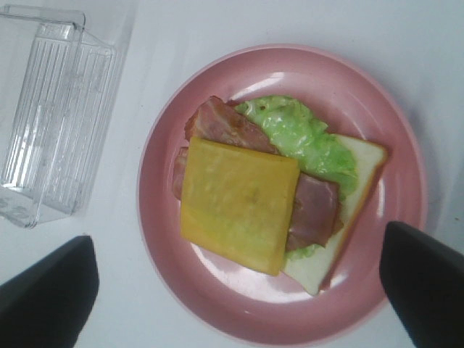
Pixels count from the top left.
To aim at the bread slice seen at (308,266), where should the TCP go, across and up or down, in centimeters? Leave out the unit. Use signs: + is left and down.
(-5.4, +8.3)

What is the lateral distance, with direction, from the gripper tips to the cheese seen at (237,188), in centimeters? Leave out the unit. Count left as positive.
-0.6

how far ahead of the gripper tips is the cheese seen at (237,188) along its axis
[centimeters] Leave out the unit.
13.4

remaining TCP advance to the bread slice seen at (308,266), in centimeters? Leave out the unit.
10.3

